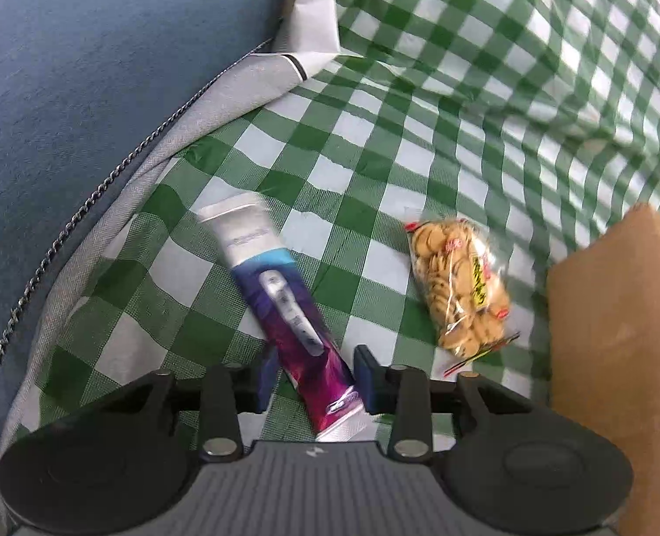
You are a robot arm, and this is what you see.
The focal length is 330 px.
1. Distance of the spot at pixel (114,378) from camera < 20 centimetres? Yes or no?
Yes
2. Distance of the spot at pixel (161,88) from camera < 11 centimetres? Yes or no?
No
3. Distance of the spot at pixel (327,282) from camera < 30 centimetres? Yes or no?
Yes
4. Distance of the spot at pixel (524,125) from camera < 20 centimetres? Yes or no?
No
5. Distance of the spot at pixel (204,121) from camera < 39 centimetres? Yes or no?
Yes
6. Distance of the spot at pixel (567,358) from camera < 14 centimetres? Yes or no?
No
